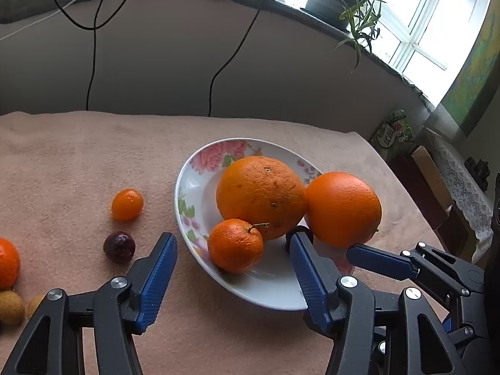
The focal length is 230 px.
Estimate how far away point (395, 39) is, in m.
1.31
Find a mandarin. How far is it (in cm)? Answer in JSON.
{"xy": [235, 246], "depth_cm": 13.6}
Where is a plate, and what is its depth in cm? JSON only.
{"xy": [196, 190], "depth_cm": 19.0}
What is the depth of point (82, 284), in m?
0.12
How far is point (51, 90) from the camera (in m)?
0.30
